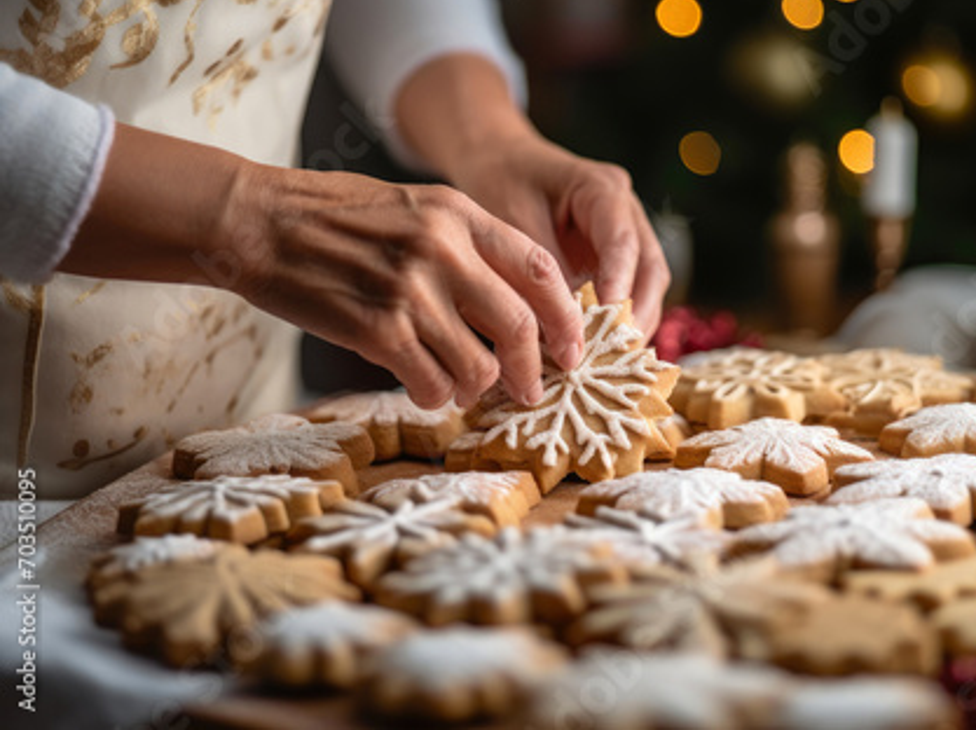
[request] Please estimate the real-world length of the snowflake cookie @ 214,600, taking its longest visible dimension. No need to be exact.
[reply] about 0.07 m
[request] Distance between the snowflake cookie @ 214,600 and the flower-shaped cookie @ 502,579 please
No need to be exact.
[reply] about 0.09 m
[request] From this vantage point, how far off is the snowflake cookie @ 214,600? No need to be exact.
[reply] about 0.52 m
[request] The flower-shaped cookie @ 502,579 length? No need to be exact.
[reply] about 0.08 m
